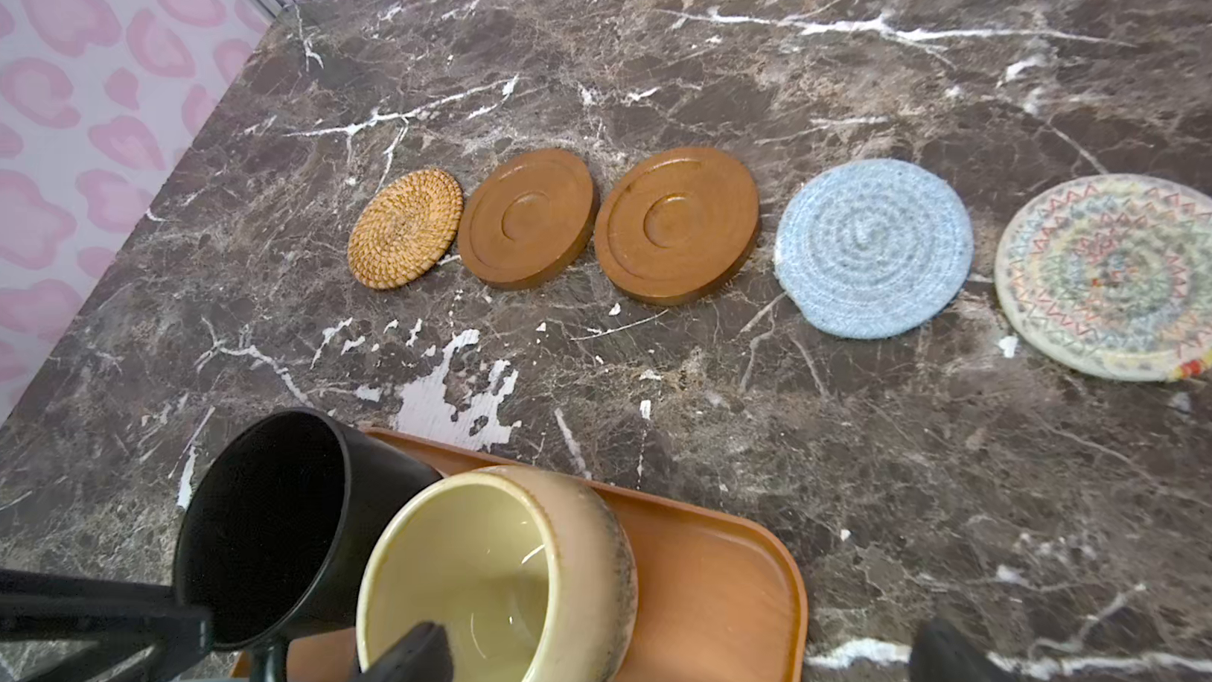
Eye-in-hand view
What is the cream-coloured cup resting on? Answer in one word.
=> Tray
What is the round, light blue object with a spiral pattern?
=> It is a fabric coaster.
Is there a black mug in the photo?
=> Yes, there is a black mug near the bottom left.
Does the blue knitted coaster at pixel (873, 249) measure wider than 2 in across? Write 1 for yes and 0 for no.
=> 1
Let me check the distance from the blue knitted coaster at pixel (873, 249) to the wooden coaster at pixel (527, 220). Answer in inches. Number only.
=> 9.3
